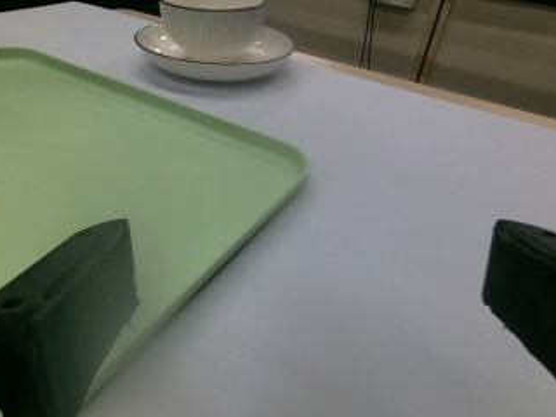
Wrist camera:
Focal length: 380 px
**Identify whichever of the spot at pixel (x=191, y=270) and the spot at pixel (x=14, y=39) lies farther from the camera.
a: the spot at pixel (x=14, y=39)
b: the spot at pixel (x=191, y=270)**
a: the spot at pixel (x=14, y=39)

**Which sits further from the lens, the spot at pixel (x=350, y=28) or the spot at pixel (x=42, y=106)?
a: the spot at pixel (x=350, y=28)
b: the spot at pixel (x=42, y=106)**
a: the spot at pixel (x=350, y=28)

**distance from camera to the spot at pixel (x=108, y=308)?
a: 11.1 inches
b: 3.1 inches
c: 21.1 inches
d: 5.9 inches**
b: 3.1 inches

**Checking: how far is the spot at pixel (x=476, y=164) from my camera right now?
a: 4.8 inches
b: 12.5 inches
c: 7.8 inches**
b: 12.5 inches

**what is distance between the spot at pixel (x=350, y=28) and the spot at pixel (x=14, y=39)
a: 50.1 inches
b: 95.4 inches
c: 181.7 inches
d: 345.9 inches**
a: 50.1 inches

